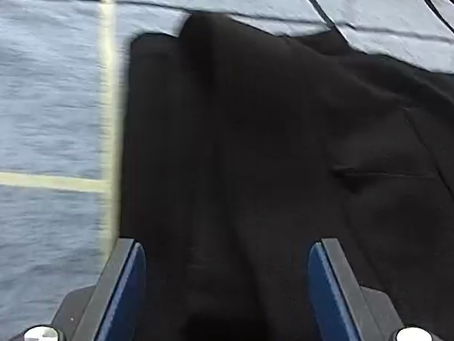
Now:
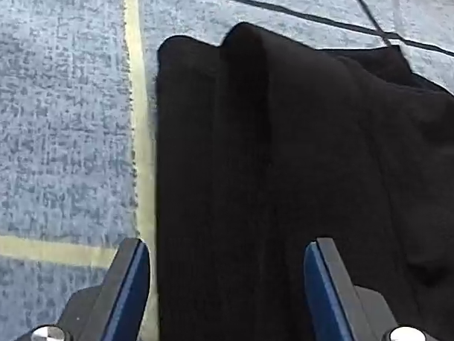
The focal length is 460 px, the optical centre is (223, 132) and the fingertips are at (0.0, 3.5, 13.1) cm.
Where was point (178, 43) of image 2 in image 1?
[143, 38]
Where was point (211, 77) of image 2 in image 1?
[167, 56]
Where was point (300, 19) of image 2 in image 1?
[252, 20]
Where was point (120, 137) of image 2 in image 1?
[95, 109]
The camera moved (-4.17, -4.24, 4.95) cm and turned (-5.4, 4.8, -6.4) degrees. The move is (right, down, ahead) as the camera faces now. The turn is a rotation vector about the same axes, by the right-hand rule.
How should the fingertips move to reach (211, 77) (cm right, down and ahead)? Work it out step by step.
Same point in image 1: (167, 56)
Lens distortion: small
With the camera's turn undone = (167, 56) rotated by (5.4, -4.8, 6.4) degrees = (137, 1)
Disparity in y = 1 - 77 = -76 px
Pixels from centre = 1 - 132 = -131 px
Depth = (focal length · move down - pixels from centre · move ahead) / disparity = (460 · (-4.24) - (-131) · 4.95) / (-76) = (-1950.4 - (-648.45)) / (-76) = -1301.95 / (-76) = 17.1 cm
Right of the camera = (x - centre x) · depth / focal length = (211 - 223) · 17.1 / 460 = -0.4 cm
Down from the camera = (y - centre y) · depth / focal length = (77 - 132) · 17.1 / 460 = -2.0 cm
From the fingertips = (right, down, depth) - fingertips = (-0.4, -2.0, 17.1) - (0.0, 3.5, 13.1) = (-0.4, -5.5, 4.0) cm
Between the fingers? no
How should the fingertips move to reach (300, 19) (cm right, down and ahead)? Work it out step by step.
Same point in image 1: (252, 20)
Lens distortion: small
With the camera's turn undone = (252, 20) rotated by (5.4, -4.8, 6.4) degrees = (229, -25)
Disparity in x = 229 - 300 = -71 px
Pixels from centre = 229 - 223 = 6 px
Depth = (focal length · move right - pixels from centre · move ahead) / disparity = (460 · (-4.17) - 6 · 4.95) / (-71) = (-1918.2 - 29.7) / (-71) = -1947.9 / (-71) = 27.4 cm
Right of the camera ≈ 4.7 cm
Down from the camera ≈ -6.9 cm
From the fingertips = (right, down, depth) - fingertips = (4.7, -6.9, 27.4) - (0.0, 3.5, 13.1) = (4.7, -10.4, 14.3) cm
Between the fingers? no
